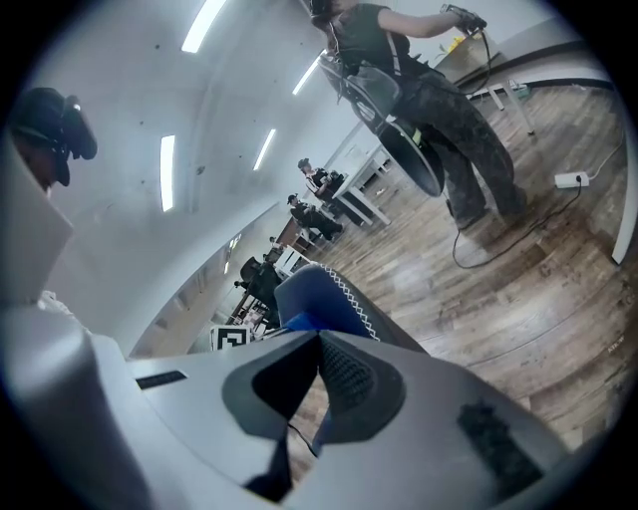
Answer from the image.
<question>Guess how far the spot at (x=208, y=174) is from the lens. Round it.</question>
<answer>That's 288 centimetres.</answer>
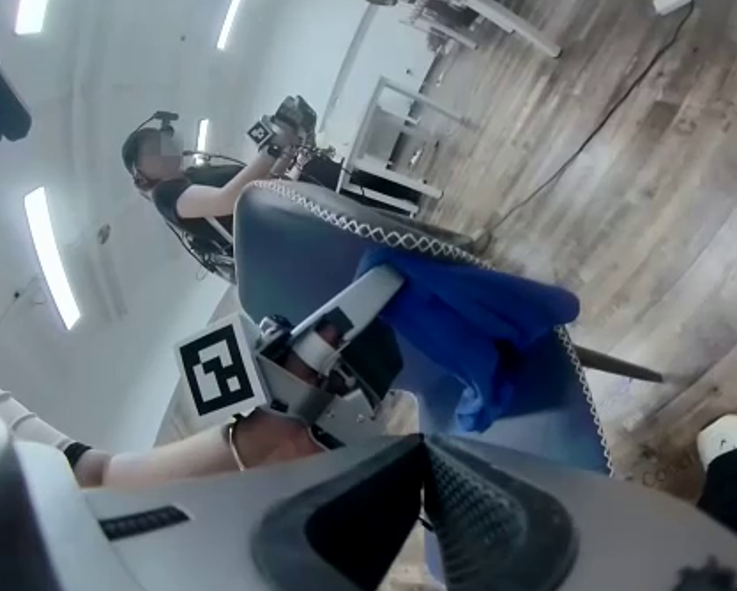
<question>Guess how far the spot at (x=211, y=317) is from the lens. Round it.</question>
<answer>That's 387 centimetres.</answer>
